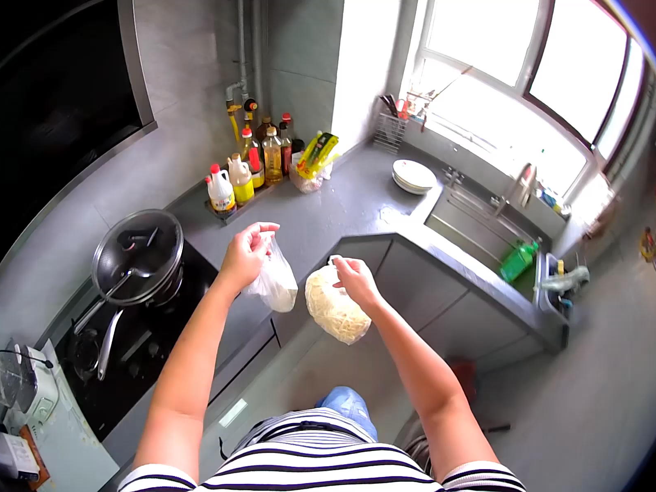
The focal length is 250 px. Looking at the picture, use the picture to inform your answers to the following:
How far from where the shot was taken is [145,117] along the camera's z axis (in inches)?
20.17

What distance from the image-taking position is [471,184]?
1106 mm

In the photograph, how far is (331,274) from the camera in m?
0.596

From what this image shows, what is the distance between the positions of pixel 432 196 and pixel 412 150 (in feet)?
0.984

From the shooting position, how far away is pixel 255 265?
38.2cm

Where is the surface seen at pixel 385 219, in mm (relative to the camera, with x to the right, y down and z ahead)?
(228, -105, 974)

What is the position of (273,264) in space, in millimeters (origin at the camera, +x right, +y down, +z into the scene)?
(-118, 40, 536)

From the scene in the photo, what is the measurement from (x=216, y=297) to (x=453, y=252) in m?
0.879

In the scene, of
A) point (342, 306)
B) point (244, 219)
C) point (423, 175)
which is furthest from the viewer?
point (423, 175)

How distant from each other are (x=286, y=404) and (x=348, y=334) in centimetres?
125.2

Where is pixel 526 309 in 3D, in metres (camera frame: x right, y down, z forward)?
(0.813, 0.246, 0.770)

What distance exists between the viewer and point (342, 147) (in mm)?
1189

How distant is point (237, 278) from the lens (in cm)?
36.2

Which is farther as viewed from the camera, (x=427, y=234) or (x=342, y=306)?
(x=427, y=234)

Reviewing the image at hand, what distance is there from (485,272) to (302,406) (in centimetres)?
144.8

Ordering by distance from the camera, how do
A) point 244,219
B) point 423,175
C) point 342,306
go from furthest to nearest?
point 423,175
point 244,219
point 342,306

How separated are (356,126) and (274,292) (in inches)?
38.04

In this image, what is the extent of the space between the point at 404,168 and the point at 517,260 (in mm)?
746

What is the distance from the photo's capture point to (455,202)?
3.960 feet

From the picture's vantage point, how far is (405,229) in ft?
3.105

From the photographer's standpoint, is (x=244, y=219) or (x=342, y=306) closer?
(x=342, y=306)

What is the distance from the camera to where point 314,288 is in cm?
59.6

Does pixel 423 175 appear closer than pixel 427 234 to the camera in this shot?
No
